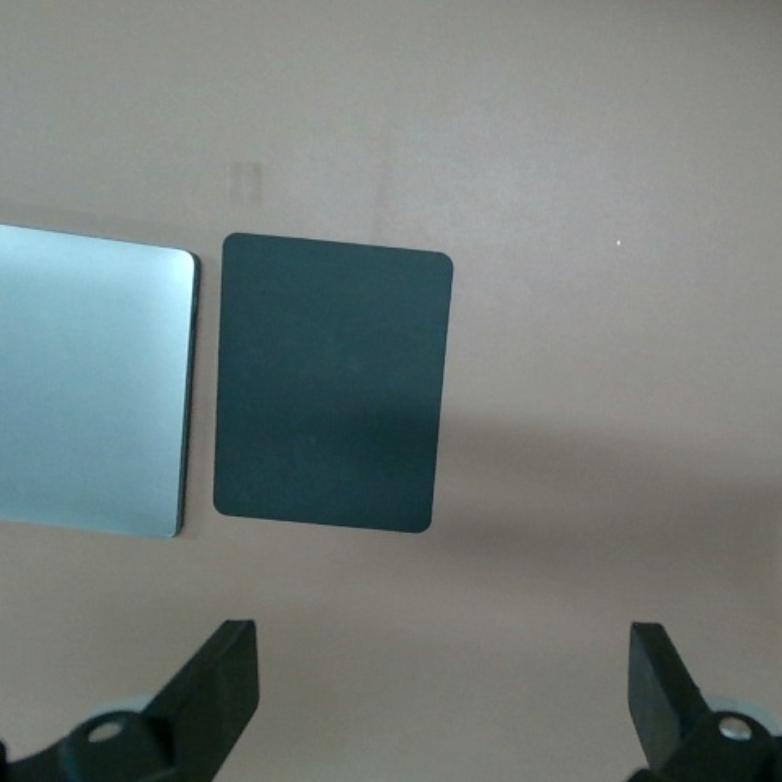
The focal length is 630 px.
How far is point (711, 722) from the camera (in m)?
0.106
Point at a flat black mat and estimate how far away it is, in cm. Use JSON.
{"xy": [334, 383], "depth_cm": 45.6}
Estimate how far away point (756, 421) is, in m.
0.467
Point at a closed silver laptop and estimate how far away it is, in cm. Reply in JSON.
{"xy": [64, 393], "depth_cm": 44.3}
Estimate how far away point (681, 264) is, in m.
0.450
